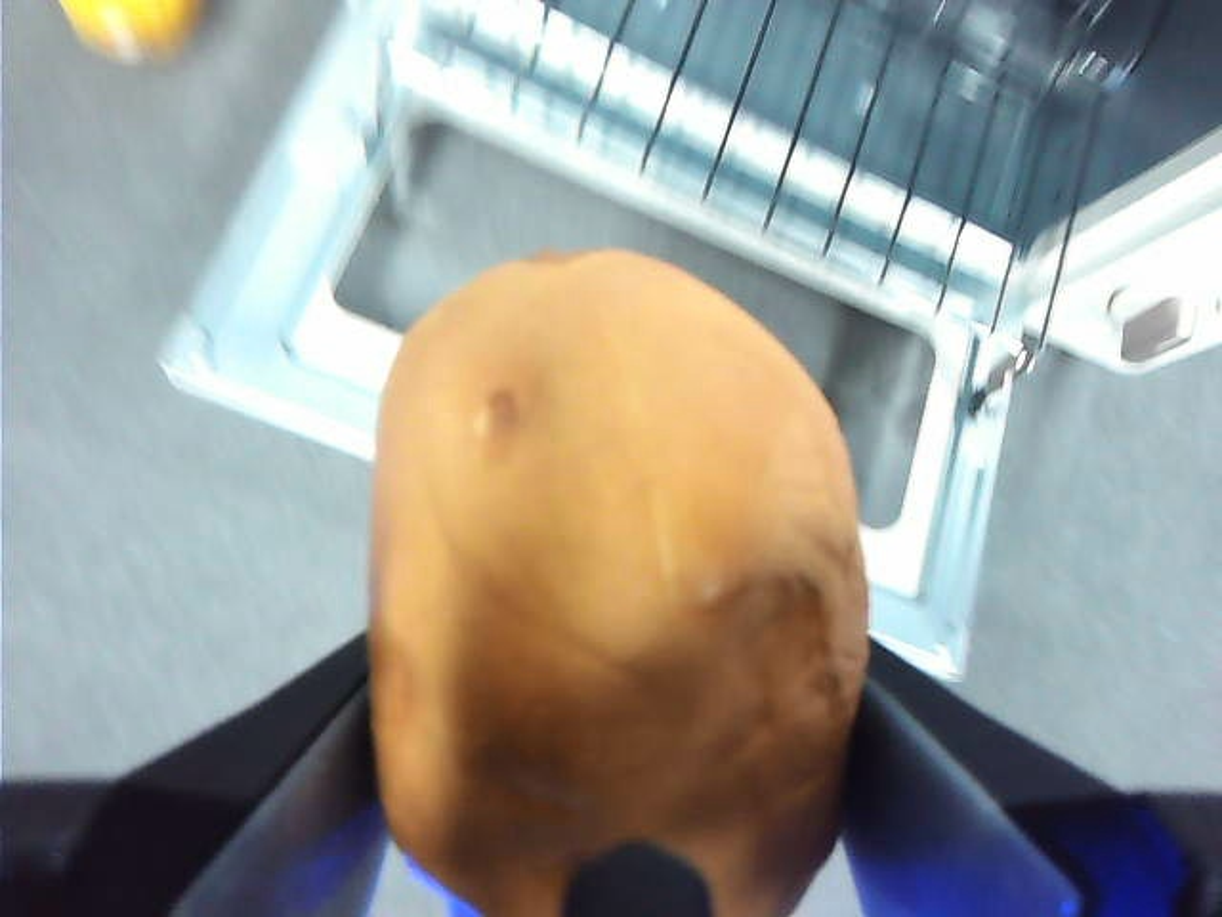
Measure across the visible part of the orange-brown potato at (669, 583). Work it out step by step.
Actual size ≈ 5.3 cm
Edge pixels: (371, 583), (863, 583)
Size in pixels = 863 - 371 = 492 px
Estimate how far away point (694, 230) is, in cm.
38.0
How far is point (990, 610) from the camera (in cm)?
38.0
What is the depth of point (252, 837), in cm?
7.5
